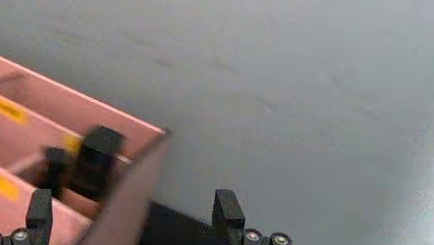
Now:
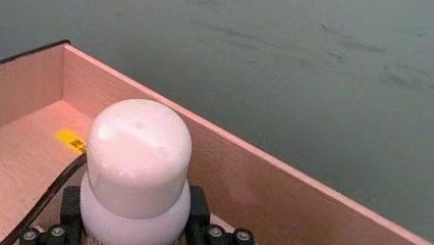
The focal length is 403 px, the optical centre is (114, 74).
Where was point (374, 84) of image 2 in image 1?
[148, 65]
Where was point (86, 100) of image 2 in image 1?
out of view
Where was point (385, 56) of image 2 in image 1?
[152, 48]
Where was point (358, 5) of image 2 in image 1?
[137, 18]
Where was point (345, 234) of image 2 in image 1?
[118, 132]
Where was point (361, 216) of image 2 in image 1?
[123, 119]
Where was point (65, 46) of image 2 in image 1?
out of view
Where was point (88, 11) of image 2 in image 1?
out of view
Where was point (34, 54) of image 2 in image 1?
out of view
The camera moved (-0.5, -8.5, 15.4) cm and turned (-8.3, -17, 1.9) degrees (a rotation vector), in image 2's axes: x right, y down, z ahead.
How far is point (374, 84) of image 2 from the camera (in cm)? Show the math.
Match in image 1: (148, 65)
Lens distortion: small
Corrected for the turn = (148, 65) rotated by (8.3, 17, -1.9) degrees = (276, -1)
Shift in x = 276 − 374 = -98 px
Pixels from centre = 276 − 114 = 162 px
Depth = (focal length × move right − pixels from centre × move ahead) ÷ shift = (403 × (-0.5) − 162 × 15.4) ÷ (-98) = (-201.5 − 2494.8) ÷ (-98) = -2696.3 ÷ (-98) = 27.5 cm
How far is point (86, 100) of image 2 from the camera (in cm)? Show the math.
Match in image 1: out of view, so can't triangulate
Depth ≈ 33.2 cm
